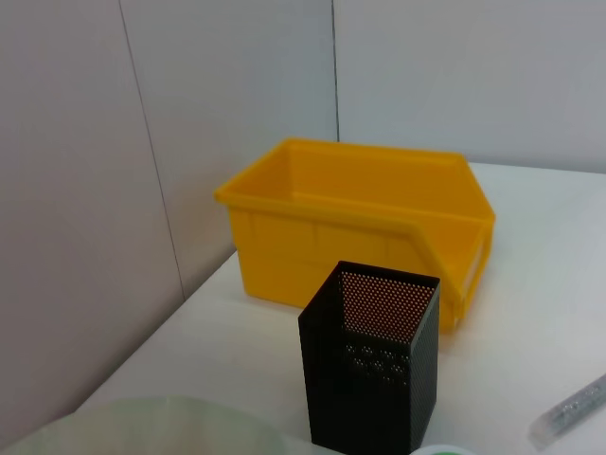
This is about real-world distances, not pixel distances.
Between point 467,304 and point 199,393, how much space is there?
0.229m

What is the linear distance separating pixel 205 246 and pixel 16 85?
268 mm

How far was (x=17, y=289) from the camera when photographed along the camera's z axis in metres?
0.412

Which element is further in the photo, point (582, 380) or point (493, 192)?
point (493, 192)

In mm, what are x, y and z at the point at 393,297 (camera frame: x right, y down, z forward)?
(67, 47, 401)

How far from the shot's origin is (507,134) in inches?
30.98

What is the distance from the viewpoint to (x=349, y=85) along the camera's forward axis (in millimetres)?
841

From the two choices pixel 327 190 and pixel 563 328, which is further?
pixel 327 190

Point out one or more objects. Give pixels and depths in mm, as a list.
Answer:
- bin (360,228): 456 mm

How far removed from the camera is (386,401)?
1.164 ft

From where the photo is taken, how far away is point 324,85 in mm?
818

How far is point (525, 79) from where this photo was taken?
2.441 feet

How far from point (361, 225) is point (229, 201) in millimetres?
121

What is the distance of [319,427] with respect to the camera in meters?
0.395

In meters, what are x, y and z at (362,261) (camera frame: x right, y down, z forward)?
(0.054, 0.026, 0.473)

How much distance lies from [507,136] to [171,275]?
1.624 ft

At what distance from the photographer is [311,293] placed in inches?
20.69

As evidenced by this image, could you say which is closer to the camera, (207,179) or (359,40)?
(207,179)
